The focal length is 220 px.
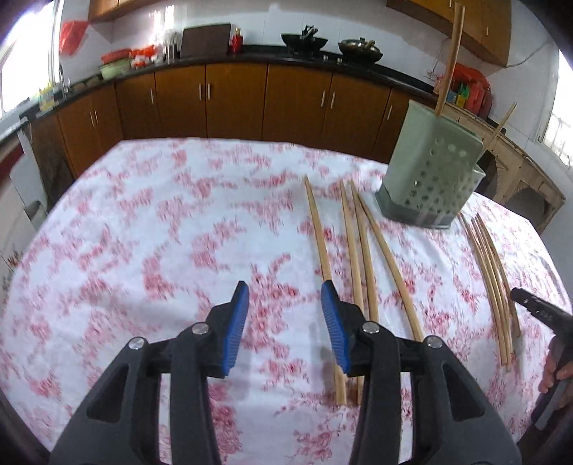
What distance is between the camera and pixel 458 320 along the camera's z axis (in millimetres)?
165

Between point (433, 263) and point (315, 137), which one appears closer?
point (433, 263)

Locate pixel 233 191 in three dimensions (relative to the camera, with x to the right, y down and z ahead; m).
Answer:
(-0.063, -0.050, 0.257)

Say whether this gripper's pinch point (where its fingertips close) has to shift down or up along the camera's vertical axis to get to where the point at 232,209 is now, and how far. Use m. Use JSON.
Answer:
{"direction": "up", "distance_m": 0.062}

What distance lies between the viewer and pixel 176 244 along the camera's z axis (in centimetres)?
19.3

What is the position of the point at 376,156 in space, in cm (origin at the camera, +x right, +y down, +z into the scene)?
(64.0, -54.6, 139.3)

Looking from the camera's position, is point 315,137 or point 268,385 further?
point 315,137

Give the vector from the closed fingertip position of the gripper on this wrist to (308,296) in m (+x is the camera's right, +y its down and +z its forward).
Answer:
(0.019, 0.017, 0.045)

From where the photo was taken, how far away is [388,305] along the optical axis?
0.176m

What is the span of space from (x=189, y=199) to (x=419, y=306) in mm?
274

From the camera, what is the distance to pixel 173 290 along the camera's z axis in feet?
0.528

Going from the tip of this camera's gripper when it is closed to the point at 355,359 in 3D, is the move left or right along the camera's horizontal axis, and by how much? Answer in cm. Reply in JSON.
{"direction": "right", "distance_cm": 2.5}

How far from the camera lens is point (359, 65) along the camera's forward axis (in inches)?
44.81

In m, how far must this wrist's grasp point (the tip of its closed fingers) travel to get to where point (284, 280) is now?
0.053

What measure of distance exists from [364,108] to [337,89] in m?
0.209

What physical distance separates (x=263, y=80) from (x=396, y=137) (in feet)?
3.097

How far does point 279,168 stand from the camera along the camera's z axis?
0.305m

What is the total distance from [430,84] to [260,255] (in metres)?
2.203

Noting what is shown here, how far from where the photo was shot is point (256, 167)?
0.983 feet

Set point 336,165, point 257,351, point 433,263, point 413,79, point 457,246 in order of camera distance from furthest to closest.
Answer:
point 413,79 → point 336,165 → point 457,246 → point 433,263 → point 257,351

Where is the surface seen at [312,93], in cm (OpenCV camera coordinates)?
(16.0, -83.2, 111.1)

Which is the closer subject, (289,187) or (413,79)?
(289,187)

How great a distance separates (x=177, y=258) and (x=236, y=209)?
86 millimetres

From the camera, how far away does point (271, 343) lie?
0.476 feet

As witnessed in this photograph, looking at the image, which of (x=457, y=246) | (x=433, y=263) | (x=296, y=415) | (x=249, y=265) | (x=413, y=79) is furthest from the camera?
(x=413, y=79)

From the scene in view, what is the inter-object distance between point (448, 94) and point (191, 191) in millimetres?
2143

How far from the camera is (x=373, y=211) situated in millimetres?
265
